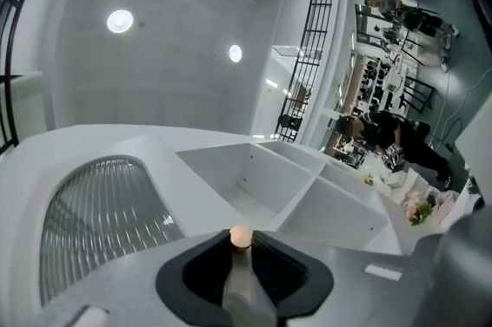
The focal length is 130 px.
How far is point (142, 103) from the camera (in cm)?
317.7
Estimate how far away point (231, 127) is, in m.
5.67
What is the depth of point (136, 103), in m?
3.04
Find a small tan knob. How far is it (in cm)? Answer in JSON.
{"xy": [240, 235], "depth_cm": 10.5}
